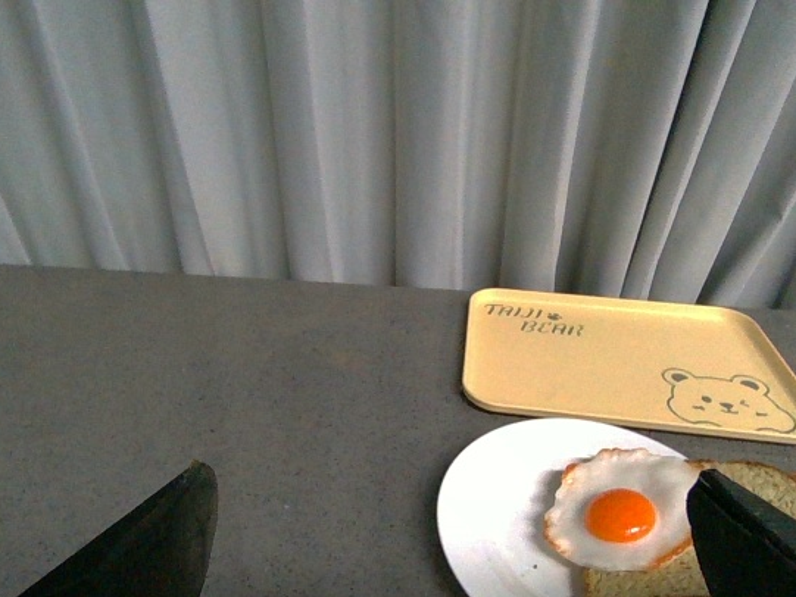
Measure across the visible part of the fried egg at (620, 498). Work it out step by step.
Physical size ~ 7.3 cm
Edges: (613, 569), (626, 450)
Apparent size = sqrt((626 - 613)**2 + (569 - 450)**2) = 120 px
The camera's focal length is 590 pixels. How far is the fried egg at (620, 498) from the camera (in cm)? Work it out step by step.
Distance from the camera = focal length * physical size / apparent size = 590 * 7.3 / 120 = 35.9 cm
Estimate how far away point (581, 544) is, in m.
0.36
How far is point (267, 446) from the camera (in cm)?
47.1
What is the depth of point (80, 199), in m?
0.69
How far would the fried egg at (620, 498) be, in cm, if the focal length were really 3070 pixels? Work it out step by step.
Distance from the camera = focal length * physical size / apparent size = 3070 * 7.3 / 120 = 186.8 cm
